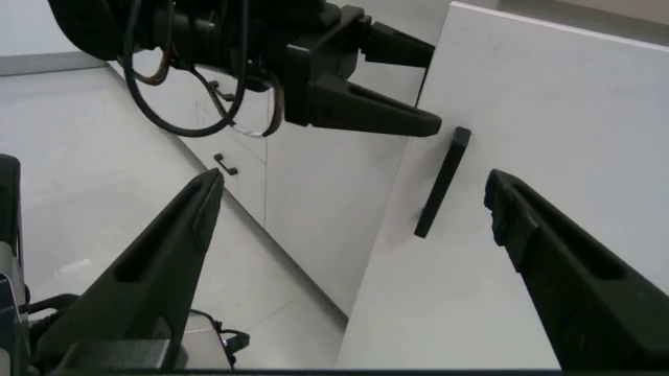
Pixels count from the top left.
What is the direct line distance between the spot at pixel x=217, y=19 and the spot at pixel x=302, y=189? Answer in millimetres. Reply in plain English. From the spot at pixel x=217, y=19 to the spot at pixel x=302, y=189 it is 520 millimetres.
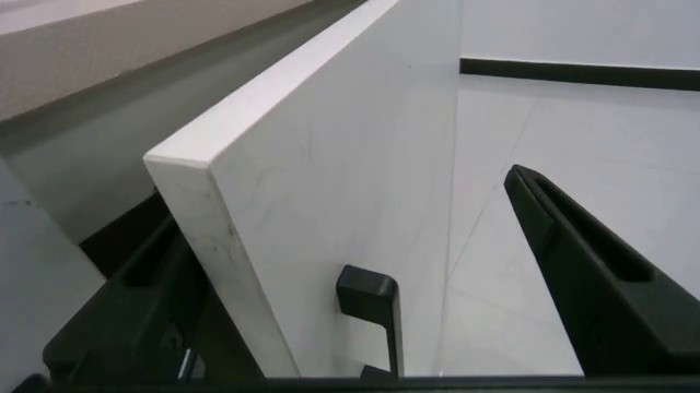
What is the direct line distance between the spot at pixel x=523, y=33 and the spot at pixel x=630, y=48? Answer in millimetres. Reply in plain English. From the spot at pixel x=523, y=33 to the spot at pixel x=630, y=48 it is 402 millimetres.
